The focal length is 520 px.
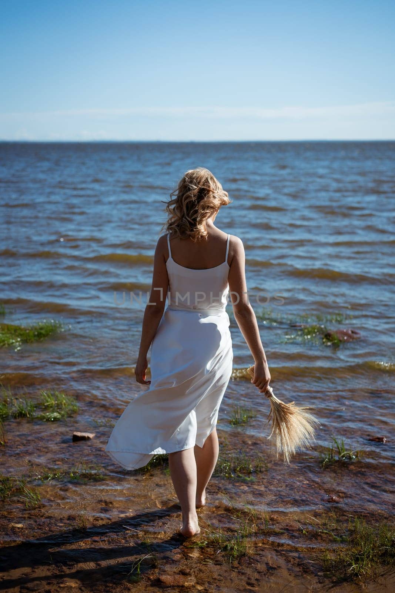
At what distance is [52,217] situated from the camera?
17938 millimetres

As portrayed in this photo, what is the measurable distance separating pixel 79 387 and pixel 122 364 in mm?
808

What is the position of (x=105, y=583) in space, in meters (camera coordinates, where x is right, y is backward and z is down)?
(-0.48, -2.73, 1.51)

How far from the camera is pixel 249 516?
3.35 m

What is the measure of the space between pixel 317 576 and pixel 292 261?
930 cm

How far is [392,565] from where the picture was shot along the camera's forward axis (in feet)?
9.21

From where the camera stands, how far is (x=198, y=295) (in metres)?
3.07

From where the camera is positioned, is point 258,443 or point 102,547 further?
point 258,443

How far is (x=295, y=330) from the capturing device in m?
7.54

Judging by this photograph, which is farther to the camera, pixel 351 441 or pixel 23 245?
pixel 23 245

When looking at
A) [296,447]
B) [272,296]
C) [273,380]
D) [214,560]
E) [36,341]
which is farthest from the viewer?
[272,296]

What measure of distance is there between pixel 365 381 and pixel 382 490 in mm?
2275

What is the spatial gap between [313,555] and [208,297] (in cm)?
159

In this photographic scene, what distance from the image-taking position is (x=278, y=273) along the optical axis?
1088cm

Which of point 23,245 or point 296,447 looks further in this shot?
point 23,245

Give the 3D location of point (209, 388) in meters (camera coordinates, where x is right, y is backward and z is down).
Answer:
(0.08, -3.20, 0.57)

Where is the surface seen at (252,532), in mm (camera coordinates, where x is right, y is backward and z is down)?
(335, -3178, 1442)

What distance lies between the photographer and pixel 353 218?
1709 centimetres

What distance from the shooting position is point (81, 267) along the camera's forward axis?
11297 mm

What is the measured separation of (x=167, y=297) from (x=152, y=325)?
252mm

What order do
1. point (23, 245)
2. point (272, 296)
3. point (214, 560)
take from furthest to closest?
point (23, 245)
point (272, 296)
point (214, 560)

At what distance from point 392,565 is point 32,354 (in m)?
4.91

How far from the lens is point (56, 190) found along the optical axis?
88.8 feet
